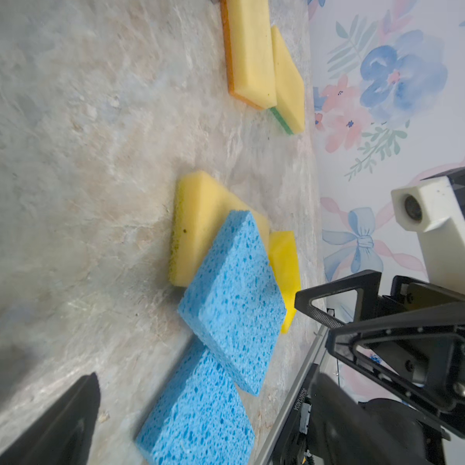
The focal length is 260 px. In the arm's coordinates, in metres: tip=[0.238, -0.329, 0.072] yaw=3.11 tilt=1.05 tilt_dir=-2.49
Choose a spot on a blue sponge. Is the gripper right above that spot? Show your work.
Blue sponge: pixel (232, 307)
Where the gripper would land: (103, 358)
Offset right in the image: about 0.065 m
Offset up in the image: about 0.018 m
Image right, in the arm's axes = (cos(yaw), sin(yaw)) = (cos(3.11), sin(3.11)) = (-1.000, 0.032)
Image up, in the arm's axes = (-sin(yaw), cos(yaw)) = (-0.032, -1.000)
Move = offset right * image right + offset up * image up = 0.065 * (-1.000, 0.032) + 0.018 * (-0.032, -1.000) = (-0.066, -0.016) m
Target = tip + move = (0.238, -0.329) + (-0.066, -0.016) = (0.172, -0.345) m
Length of the move = sqrt((-0.066)^2 + (-0.016)^2) = 0.068 m
Lined up (within 0.02 m)? 0.068 >= 0.02, so no
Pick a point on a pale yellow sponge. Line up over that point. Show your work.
Pale yellow sponge: pixel (204, 200)
Where the gripper would land: (103, 358)
Offset right in the image: about 0.052 m
Offset up in the image: about 0.082 m
Image right, in the arm's axes = (cos(yaw), sin(yaw)) = (cos(3.11), sin(3.11)) = (-1.000, 0.032)
Image up, in the arm's axes = (-sin(yaw), cos(yaw)) = (-0.032, -1.000)
Move = offset right * image right + offset up * image up = 0.052 * (-1.000, 0.032) + 0.082 * (-0.032, -1.000) = (-0.055, -0.080) m
Target = tip + move = (0.238, -0.329) + (-0.055, -0.080) = (0.183, -0.409) m
Length of the move = sqrt((-0.055)^2 + (-0.080)^2) = 0.097 m
Lined up already (within 0.02 m)? 0.097 >= 0.02, so no
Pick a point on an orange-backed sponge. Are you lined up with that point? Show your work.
Orange-backed sponge: pixel (245, 15)
Where the gripper would land: (103, 358)
Offset right in the image: about 0.109 m
Offset up in the image: about 0.249 m
Image right, in the arm's axes = (cos(yaw), sin(yaw)) = (cos(3.11), sin(3.11)) = (-1.000, 0.032)
Image up, in the arm's axes = (-sin(yaw), cos(yaw)) = (-0.032, -1.000)
Move = offset right * image right + offset up * image up = 0.109 * (-1.000, 0.032) + 0.249 * (-0.032, -1.000) = (-0.117, -0.246) m
Target = tip + move = (0.238, -0.329) + (-0.117, -0.246) = (0.121, -0.575) m
Length of the move = sqrt((-0.117)^2 + (-0.246)^2) = 0.272 m
Lined up (within 0.02 m)? 0.272 >= 0.02, so no
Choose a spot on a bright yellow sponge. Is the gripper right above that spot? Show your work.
Bright yellow sponge: pixel (289, 83)
Where the gripper would land: (103, 358)
Offset right in the image: about 0.225 m
Offset up in the image: about 0.254 m
Image right, in the arm's axes = (cos(yaw), sin(yaw)) = (cos(3.11), sin(3.11)) = (-1.000, 0.032)
Image up, in the arm's axes = (-sin(yaw), cos(yaw)) = (-0.032, -1.000)
Move = offset right * image right + offset up * image up = 0.225 * (-1.000, 0.032) + 0.254 * (-0.032, -1.000) = (-0.233, -0.247) m
Target = tip + move = (0.238, -0.329) + (-0.233, -0.247) = (0.005, -0.576) m
Length of the move = sqrt((-0.233)^2 + (-0.247)^2) = 0.340 m
Lined up (within 0.02 m)? 0.340 >= 0.02, so no
